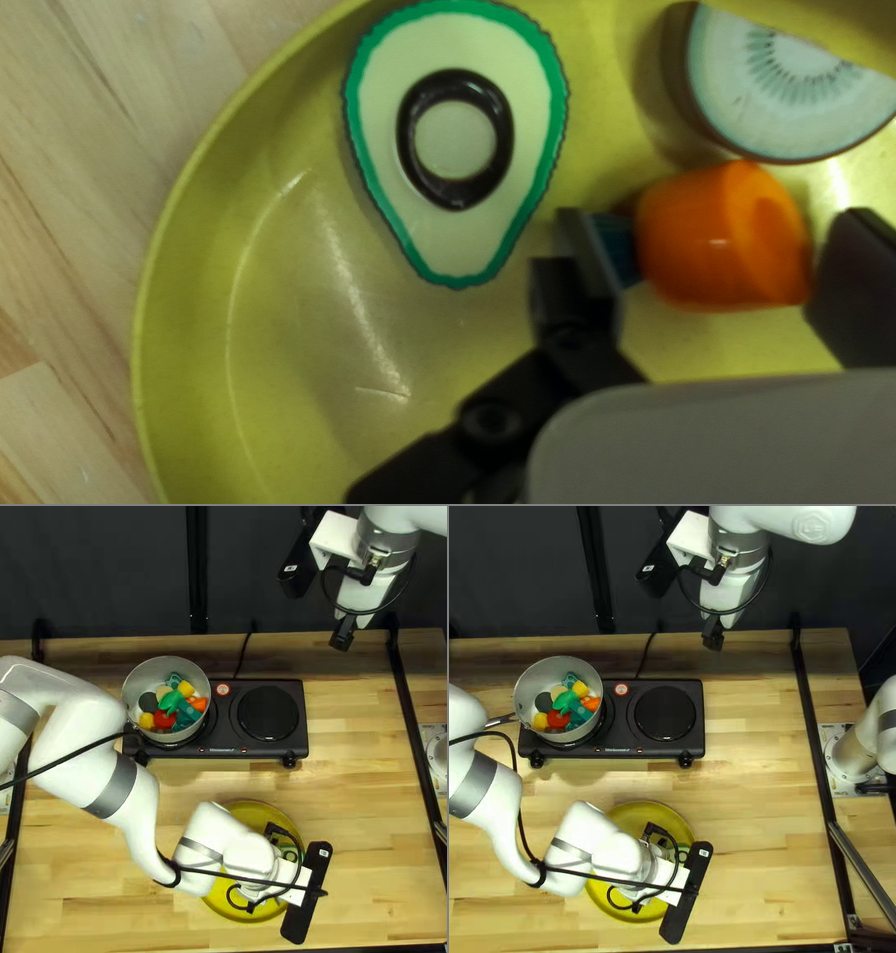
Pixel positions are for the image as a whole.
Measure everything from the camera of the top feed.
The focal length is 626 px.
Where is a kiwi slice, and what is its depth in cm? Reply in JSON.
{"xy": [791, 100], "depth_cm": 13.2}
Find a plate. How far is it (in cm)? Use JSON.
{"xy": [278, 397], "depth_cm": 19.0}
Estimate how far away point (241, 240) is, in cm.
17.2
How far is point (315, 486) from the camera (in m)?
0.202
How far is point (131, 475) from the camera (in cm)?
20.9
